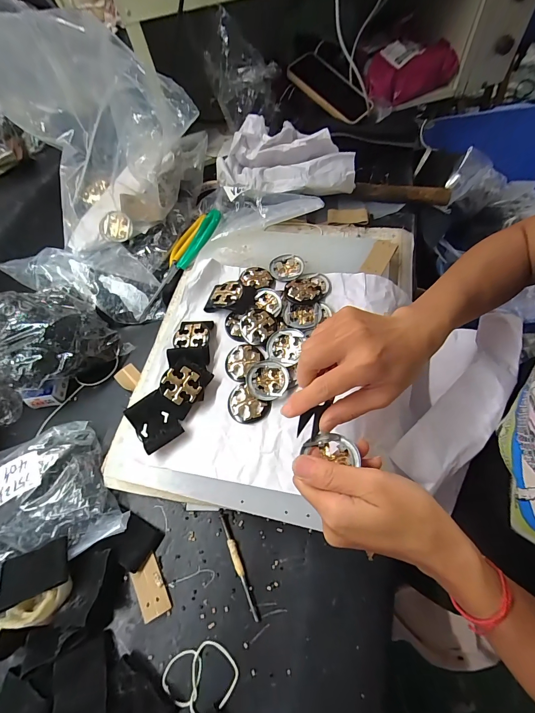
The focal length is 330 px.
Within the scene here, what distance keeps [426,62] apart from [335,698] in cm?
91.7

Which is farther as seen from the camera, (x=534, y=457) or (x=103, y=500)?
(x=103, y=500)

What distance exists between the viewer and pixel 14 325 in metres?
0.386

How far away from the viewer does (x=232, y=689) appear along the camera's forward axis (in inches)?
10.81

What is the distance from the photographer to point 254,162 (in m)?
0.496

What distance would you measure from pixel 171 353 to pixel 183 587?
233 mm

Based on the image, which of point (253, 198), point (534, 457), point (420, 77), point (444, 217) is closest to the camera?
point (534, 457)

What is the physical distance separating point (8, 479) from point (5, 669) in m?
0.170

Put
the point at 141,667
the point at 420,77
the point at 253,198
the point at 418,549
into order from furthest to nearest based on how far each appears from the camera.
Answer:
the point at 420,77
the point at 253,198
the point at 141,667
the point at 418,549

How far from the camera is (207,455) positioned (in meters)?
0.325

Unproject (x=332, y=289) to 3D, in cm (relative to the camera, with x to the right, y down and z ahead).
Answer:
(7.9, -8.2, 39.6)

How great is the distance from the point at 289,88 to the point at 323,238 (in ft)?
1.217

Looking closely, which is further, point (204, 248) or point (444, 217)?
point (444, 217)

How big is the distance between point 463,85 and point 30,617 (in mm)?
1023

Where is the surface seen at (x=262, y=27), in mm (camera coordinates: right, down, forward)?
(-7, -526, 521)

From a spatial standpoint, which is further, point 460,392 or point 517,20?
point 517,20

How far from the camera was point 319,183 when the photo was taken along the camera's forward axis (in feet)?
1.592

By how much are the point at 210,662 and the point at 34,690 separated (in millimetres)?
149

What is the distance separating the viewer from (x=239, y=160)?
0.510 metres

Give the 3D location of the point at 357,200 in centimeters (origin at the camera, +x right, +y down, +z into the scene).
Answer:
(14.3, -24.9, 52.1)

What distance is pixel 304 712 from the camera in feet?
0.866

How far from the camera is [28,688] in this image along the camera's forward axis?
0.278 meters

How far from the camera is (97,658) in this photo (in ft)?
0.949
